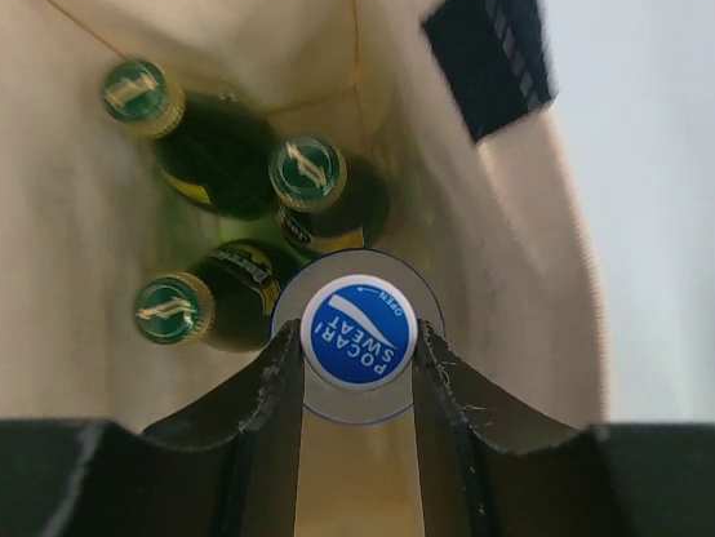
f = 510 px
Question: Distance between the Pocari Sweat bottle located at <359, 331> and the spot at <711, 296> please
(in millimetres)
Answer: That's roughly 344 millimeters.

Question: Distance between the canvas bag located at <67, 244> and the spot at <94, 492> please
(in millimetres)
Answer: That's roughly 179 millimeters.

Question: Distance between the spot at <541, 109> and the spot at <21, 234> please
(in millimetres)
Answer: That's roughly 164 millimeters.

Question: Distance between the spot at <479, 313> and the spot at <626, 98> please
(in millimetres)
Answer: That's roughly 267 millimeters.

